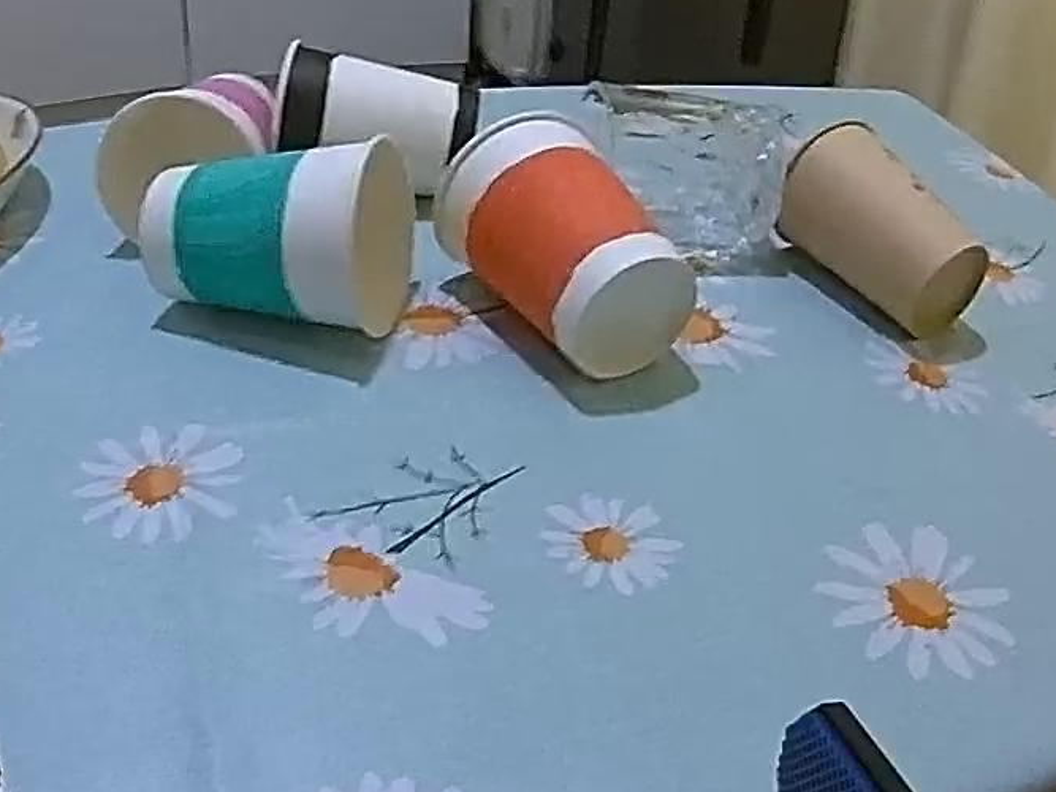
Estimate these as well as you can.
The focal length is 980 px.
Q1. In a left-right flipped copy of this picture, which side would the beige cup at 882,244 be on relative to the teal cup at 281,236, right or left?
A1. left

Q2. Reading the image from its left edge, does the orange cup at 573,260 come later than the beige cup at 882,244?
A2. no

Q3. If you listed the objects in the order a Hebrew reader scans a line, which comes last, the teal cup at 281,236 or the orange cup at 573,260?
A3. the teal cup

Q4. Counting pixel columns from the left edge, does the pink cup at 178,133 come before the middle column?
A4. yes

